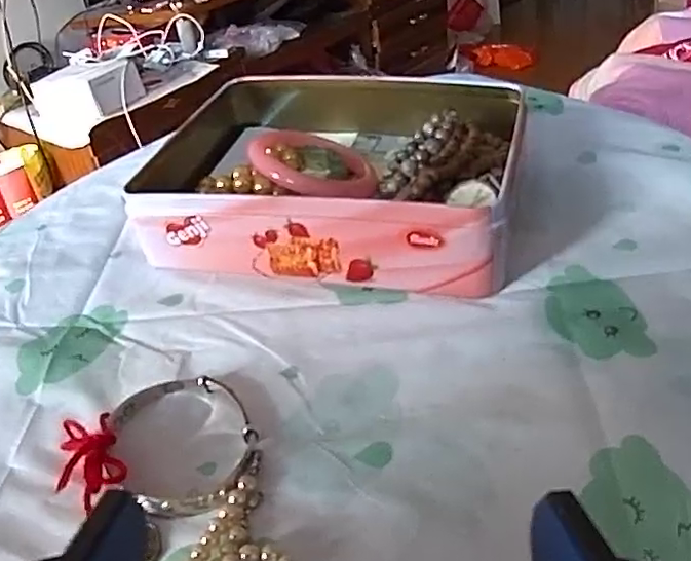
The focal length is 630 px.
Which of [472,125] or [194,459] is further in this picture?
[472,125]

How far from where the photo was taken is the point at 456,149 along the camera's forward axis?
34.7 centimetres

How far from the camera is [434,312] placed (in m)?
0.28

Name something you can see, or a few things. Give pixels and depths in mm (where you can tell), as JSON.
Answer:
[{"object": "open pink tin", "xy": [341, 251], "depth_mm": 295}, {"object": "pink bangle", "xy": [315, 158]}]

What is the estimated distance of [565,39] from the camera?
259.7cm

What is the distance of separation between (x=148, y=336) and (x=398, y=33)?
5.963 ft

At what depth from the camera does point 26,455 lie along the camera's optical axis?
235 mm

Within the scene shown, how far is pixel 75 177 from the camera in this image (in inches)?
50.41

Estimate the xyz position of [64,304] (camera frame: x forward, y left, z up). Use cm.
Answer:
(31.9, 15.3, -1.1)

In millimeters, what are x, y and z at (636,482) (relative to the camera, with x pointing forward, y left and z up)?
(192, -101, -67)

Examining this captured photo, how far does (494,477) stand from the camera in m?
0.21

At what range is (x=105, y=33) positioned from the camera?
141.0cm

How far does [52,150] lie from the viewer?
1.29m

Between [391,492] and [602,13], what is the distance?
3.47 metres

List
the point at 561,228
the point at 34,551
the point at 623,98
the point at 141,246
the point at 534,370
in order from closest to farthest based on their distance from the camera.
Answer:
the point at 34,551 < the point at 534,370 < the point at 561,228 < the point at 141,246 < the point at 623,98

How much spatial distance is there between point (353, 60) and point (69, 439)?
5.770ft

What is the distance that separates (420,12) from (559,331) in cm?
192.6

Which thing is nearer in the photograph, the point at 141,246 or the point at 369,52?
the point at 141,246
